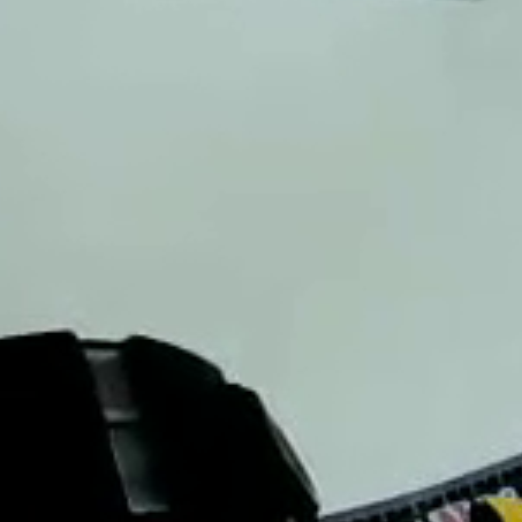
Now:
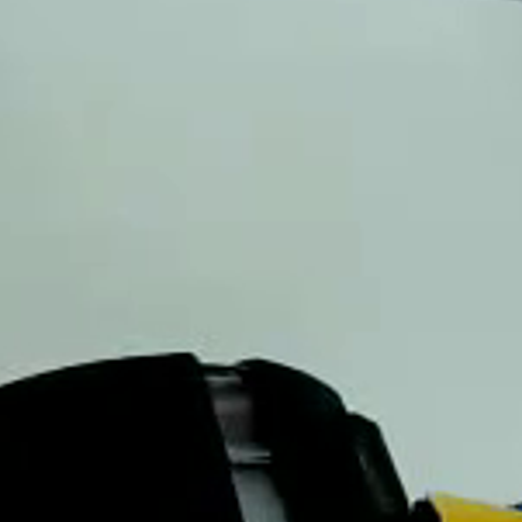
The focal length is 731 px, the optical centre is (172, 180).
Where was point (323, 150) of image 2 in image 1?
[235, 155]
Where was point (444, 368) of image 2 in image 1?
[364, 350]
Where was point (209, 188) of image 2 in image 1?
[124, 199]
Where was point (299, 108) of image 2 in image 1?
[211, 117]
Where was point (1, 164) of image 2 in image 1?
out of view
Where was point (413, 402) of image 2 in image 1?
[334, 385]
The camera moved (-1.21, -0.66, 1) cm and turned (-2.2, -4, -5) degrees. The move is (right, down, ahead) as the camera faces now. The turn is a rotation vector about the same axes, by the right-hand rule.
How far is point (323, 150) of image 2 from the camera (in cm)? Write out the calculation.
Match in image 1: (235, 155)
Lens distortion: small
With the camera's turn undone = (235, 155) rotated by (2.2, 4, 5) degrees = (290, 134)
Shift in x = 290 - 323 = -33 px
Pixels from centre = 290 - 172 = 118 px
Depth = (focal length · move right - pixels from centre · move ahead) / shift = (731 · (-1.21) - 118 · 1) / (-33) = (-884.51 - 118) / (-33) = -1002.51 / (-33) = 30.4 cm
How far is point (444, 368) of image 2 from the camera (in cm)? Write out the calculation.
Match in image 1: (364, 350)
Lens distortion: too large to triangulate
Depth by eye ≈ 21.2 cm
